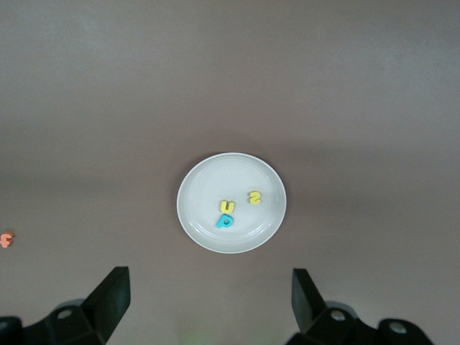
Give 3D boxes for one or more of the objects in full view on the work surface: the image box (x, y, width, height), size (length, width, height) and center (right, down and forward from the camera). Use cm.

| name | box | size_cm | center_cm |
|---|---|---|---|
| white plate | [177, 152, 109, 102] | [19.5, 19.1, 1.7] | [0.3, 5.9, 51.9] |

